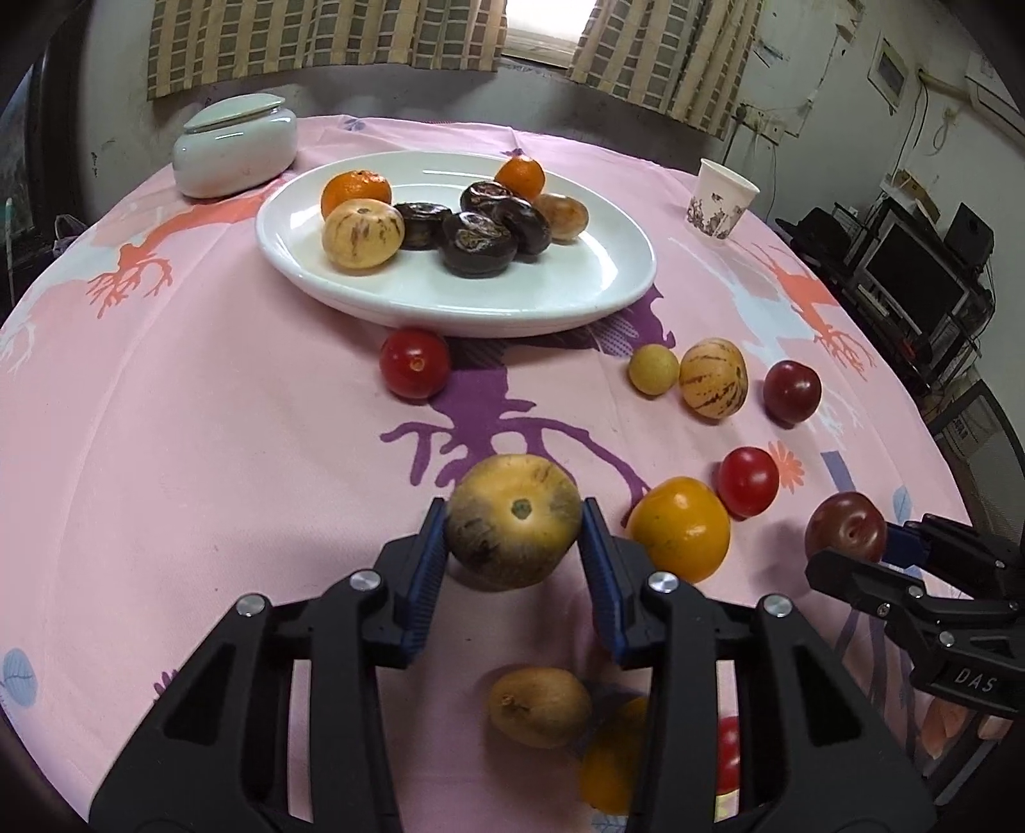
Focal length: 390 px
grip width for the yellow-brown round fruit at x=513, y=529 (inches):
1.5
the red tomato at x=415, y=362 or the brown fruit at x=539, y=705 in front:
brown fruit
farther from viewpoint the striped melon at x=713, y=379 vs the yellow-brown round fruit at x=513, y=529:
striped melon
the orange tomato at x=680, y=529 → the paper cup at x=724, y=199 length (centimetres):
36.8
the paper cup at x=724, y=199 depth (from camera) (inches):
12.7
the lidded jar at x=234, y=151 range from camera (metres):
0.224
